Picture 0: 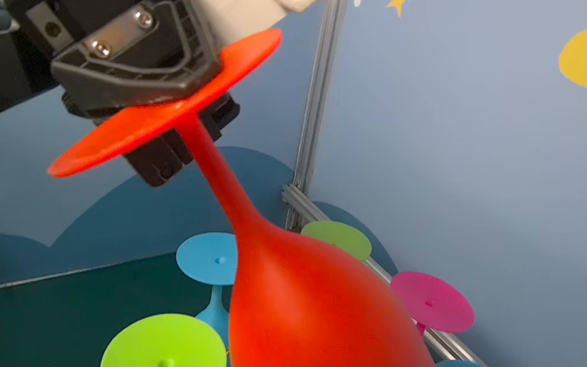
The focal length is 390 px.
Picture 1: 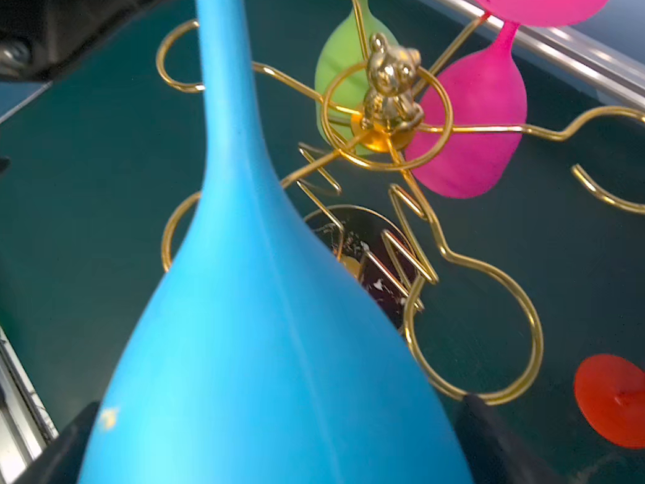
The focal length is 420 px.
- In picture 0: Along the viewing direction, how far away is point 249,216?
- Around 14.2cm.
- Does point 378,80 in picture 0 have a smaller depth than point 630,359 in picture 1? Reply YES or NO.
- NO.
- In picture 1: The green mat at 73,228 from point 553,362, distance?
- Around 57.0cm.
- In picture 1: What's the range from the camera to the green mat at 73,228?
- Around 51.6cm.
